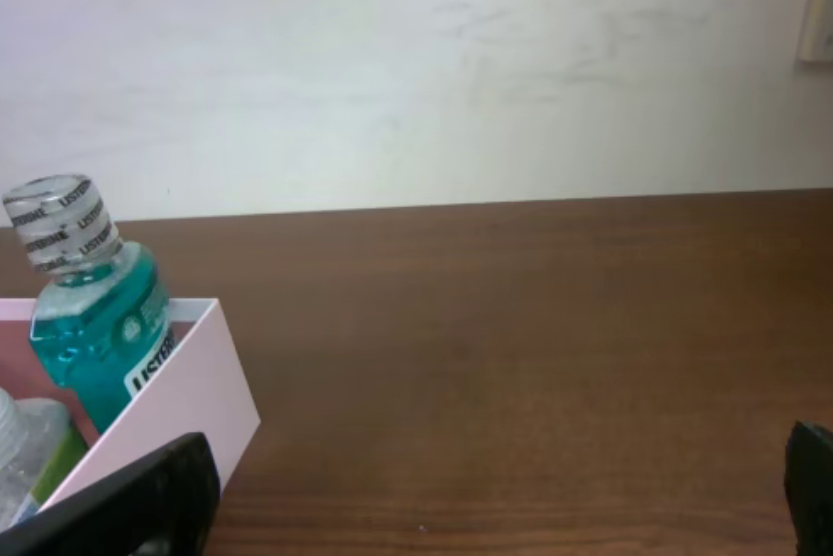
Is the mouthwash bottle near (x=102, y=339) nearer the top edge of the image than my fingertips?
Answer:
yes
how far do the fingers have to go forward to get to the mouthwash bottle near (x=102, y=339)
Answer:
11.7 cm
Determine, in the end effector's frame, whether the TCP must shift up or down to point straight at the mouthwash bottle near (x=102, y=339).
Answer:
down
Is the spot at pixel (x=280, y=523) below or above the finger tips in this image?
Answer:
below
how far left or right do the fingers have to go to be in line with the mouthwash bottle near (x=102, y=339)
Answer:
left by 15.5 cm
